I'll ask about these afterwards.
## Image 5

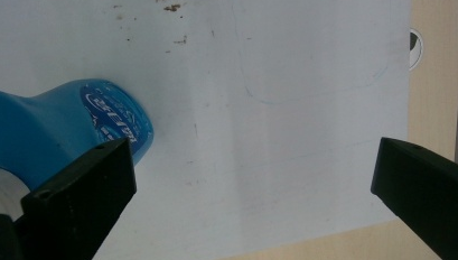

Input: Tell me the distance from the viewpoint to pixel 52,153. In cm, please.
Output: Approx. 11.6cm
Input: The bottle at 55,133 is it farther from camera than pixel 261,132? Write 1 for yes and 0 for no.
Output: 0
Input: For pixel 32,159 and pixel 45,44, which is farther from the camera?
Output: Pixel 45,44
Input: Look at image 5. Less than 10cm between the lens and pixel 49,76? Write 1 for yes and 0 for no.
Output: 0
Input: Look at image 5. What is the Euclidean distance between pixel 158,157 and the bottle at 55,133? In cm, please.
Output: Approx. 16.4cm
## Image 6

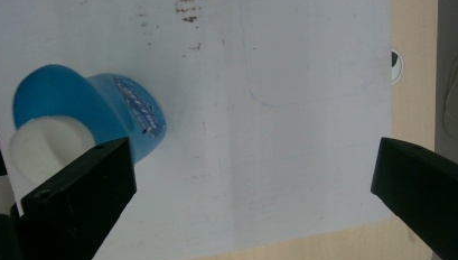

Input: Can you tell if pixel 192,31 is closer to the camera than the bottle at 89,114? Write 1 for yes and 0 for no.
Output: 0
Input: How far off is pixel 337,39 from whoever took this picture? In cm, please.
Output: Approx. 31.4cm
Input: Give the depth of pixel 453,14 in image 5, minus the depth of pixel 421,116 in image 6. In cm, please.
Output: -6.7cm
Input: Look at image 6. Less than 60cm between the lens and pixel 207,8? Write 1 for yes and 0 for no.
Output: 1
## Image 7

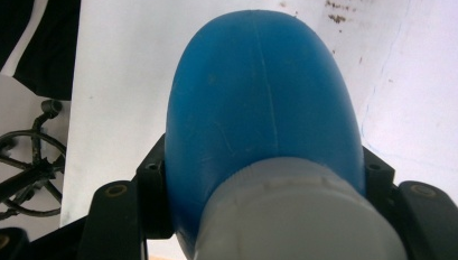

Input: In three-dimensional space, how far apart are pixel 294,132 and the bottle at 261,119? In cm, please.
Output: Approx. 1.2cm
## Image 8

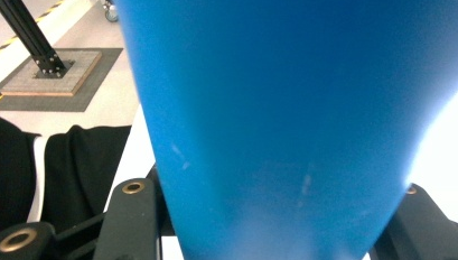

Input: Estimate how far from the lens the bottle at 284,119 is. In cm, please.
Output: Approx. 4.2cm
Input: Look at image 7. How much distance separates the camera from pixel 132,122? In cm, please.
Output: Approx. 25.4cm
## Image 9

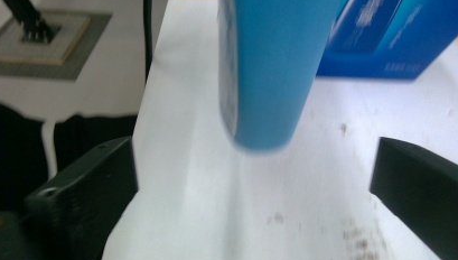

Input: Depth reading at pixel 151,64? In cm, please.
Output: Approx. 35.6cm
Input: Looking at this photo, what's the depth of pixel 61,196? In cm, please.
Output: Approx. 5.7cm
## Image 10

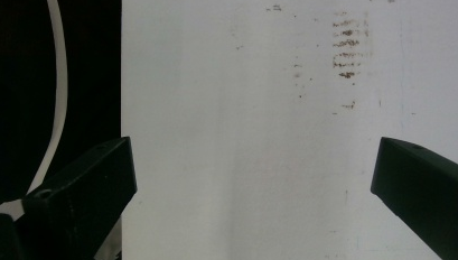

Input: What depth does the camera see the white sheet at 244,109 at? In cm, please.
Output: Approx. 25.4cm
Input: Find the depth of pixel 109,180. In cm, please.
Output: Approx. 7.6cm
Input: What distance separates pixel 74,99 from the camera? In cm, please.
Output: Approx. 28.2cm
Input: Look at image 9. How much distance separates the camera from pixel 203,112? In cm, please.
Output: Approx. 30.7cm
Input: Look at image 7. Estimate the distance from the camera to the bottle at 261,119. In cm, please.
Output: Approx. 7.9cm
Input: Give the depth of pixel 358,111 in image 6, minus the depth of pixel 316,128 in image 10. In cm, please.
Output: 7.6cm
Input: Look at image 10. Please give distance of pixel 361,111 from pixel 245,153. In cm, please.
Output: Approx. 13.1cm
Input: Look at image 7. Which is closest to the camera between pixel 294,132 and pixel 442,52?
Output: Pixel 294,132
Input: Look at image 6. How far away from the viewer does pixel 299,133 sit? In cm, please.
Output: Approx. 32.5cm
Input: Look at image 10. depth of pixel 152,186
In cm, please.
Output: Approx. 25.1cm
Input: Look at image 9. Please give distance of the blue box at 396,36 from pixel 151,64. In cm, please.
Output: Approx. 32.1cm
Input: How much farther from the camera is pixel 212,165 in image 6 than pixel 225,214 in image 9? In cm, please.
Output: 7.9cm
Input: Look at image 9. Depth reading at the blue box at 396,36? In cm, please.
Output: Approx. 28.8cm
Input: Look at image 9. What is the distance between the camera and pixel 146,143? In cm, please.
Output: Approx. 28.0cm
